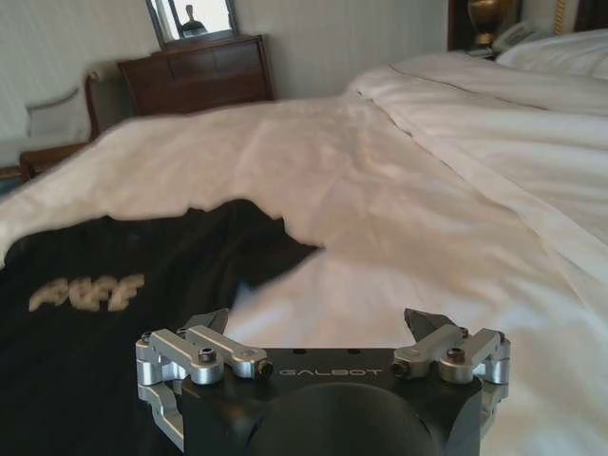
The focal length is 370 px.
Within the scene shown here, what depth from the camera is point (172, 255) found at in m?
0.54

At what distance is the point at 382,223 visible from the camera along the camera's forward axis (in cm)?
55.2

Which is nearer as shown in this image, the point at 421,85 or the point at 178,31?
the point at 421,85

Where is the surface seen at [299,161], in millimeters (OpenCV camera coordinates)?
(1, -154, 824)

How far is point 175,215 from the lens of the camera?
683 millimetres

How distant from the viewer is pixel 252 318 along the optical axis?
405mm

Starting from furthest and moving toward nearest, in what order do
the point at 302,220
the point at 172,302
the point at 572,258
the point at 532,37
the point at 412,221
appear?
the point at 532,37, the point at 302,220, the point at 412,221, the point at 172,302, the point at 572,258

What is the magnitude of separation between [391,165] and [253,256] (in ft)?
1.19

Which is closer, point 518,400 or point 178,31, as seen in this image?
point 518,400

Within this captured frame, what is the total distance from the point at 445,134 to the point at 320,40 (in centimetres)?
297.7

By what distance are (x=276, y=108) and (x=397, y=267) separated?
1.17 m

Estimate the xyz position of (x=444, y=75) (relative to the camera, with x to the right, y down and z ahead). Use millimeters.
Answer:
(422, -452, 1077)

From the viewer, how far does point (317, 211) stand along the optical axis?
0.62m

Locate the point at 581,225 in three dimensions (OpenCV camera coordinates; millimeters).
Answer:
(268, -5, 349)

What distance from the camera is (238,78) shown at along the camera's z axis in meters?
2.95

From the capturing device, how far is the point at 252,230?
1.900ft

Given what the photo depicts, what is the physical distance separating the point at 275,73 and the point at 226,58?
24.53 inches

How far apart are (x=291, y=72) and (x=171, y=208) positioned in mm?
3015

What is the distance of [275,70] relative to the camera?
3.37 metres

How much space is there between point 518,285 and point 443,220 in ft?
0.57

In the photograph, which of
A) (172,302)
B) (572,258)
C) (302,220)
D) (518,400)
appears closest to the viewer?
(518,400)

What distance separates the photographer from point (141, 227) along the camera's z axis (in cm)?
66.4

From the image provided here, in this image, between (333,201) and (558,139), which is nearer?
(558,139)
